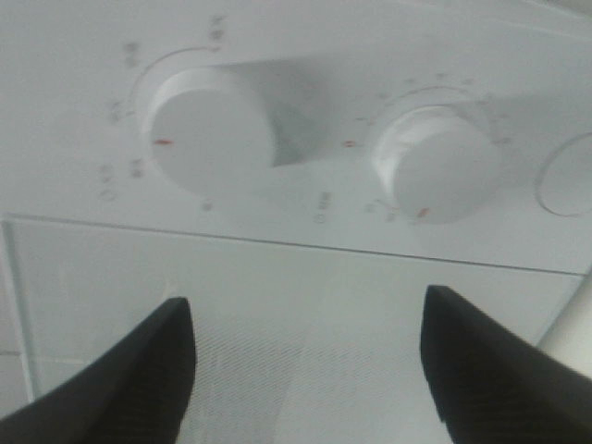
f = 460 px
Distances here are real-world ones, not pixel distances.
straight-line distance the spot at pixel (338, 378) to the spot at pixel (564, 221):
0.13 meters
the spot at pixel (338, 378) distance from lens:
0.23 meters
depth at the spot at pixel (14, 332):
0.20 meters
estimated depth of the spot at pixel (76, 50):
0.13 meters
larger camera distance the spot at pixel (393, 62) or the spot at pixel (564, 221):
The spot at pixel (564, 221)
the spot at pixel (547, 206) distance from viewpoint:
0.18 meters
